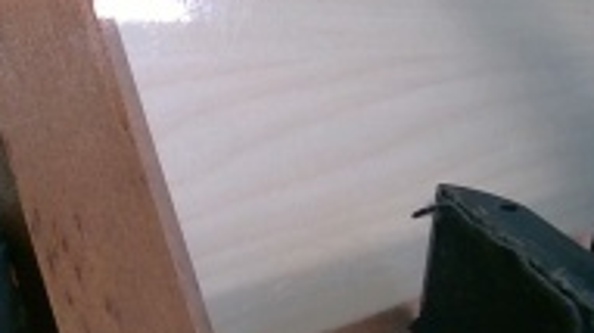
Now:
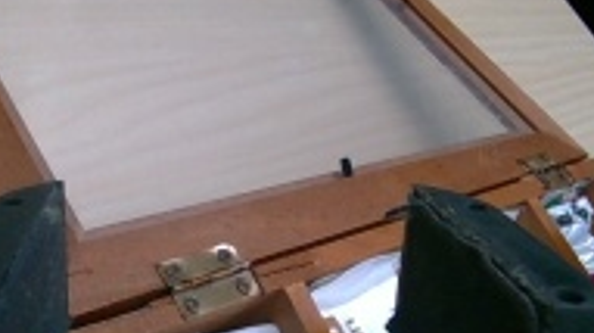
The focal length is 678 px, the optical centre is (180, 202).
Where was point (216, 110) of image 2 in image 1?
[340, 133]
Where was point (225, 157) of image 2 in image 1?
[354, 203]
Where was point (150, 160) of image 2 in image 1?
[259, 209]
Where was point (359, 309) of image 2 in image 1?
out of view
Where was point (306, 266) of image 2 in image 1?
out of view
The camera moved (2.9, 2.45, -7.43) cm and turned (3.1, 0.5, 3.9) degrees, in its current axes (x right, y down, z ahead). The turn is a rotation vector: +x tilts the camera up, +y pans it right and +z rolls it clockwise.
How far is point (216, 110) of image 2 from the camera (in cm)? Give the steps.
Same point in image 1: (340, 133)
Lens distortion: small
With the camera's turn undone = (340, 133) rotated by (-3.1, -0.5, -3.9) degrees = (329, 160)
Parallax in x = 329 - 216 = 113 px
Pixels from centre = 329 - 180 = 149 px
Depth = (focal length * move right - pixels from centre * move ahead) / parallax = (678 * 2.9 - 149 * (-7.43)) / 113 = (1966.2 - (-1107.07)) / 113 = 3073.27 / 113 = 27.2 cm
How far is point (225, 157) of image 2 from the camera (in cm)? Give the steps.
Same point in image 1: (354, 203)
Lens distortion: small
With the camera's turn undone = (354, 203) rotated by (-3.1, -0.5, -3.9) degrees = (349, 228)
Parallax in x = 349 - 225 = 124 px
Pixels from centre = 349 - 180 = 169 px
Depth = (focal length * move right - pixels from centre * move ahead) / parallax = (678 * 2.9 - 169 * (-7.43)) / 124 = (1966.2 - (-1255.67)) / 124 = 3221.87 / 124 = 26.0 cm
